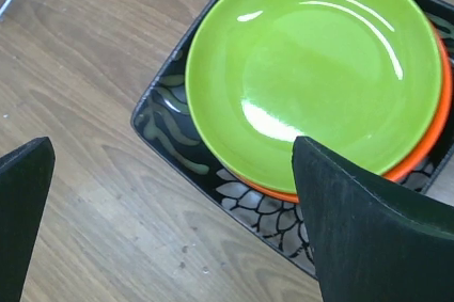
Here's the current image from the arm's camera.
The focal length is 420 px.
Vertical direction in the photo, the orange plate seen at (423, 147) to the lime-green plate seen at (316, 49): up.
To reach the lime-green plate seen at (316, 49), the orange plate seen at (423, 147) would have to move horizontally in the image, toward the left.
